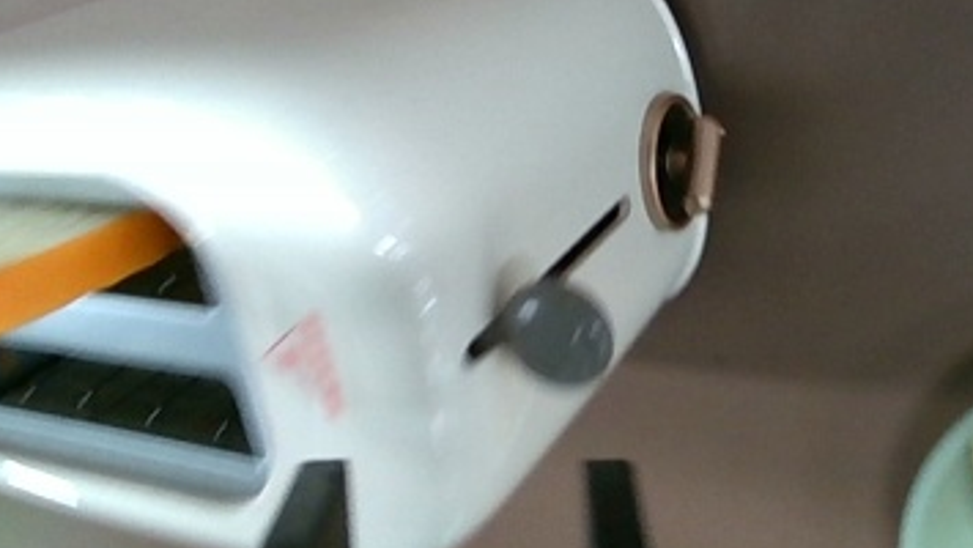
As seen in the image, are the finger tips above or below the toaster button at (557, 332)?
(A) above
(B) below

(B)

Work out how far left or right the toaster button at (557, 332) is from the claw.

right by 13 mm

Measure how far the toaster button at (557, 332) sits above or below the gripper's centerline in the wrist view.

up by 4 mm

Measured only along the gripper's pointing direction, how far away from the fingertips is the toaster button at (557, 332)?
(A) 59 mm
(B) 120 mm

(A)

